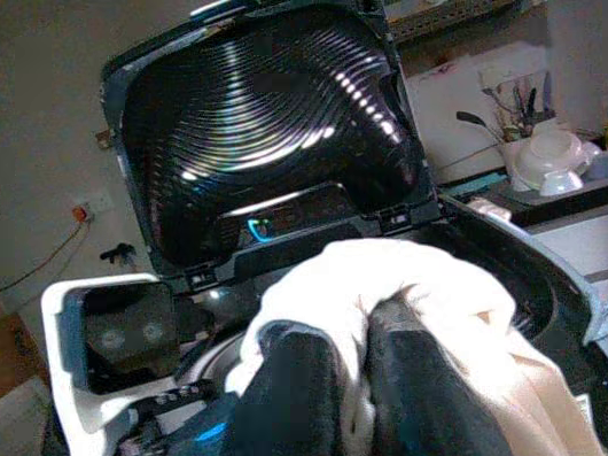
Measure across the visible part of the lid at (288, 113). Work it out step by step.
Physical size ≈ 49.6 cm
Endpoints: (120, 161), (401, 82)
Apparent size = √((401 - 120)² + (161 - 82)²) = 292 px
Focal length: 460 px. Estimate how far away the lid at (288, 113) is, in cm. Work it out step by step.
Depth = focal length · physical size / apparent size = 460 · 49.6 / 292 = 78.1 cm
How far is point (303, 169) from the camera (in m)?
0.750
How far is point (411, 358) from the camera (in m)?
0.072
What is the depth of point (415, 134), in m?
0.752
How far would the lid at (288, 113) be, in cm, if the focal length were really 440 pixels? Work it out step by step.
Depth = focal length · physical size / apparent size = 440 · 49.6 / 292 = 74.7 cm
